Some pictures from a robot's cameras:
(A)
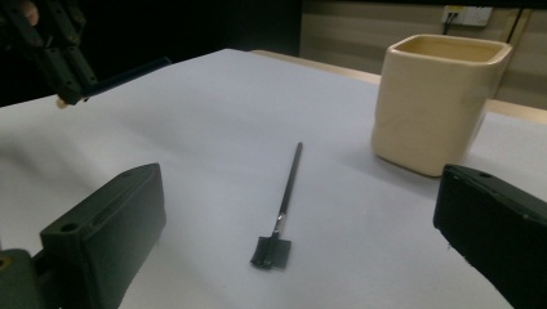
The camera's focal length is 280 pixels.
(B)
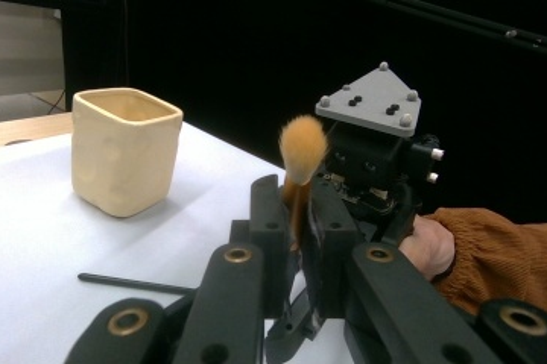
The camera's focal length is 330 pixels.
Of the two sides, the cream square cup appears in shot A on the right.
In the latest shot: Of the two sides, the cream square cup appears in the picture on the left.
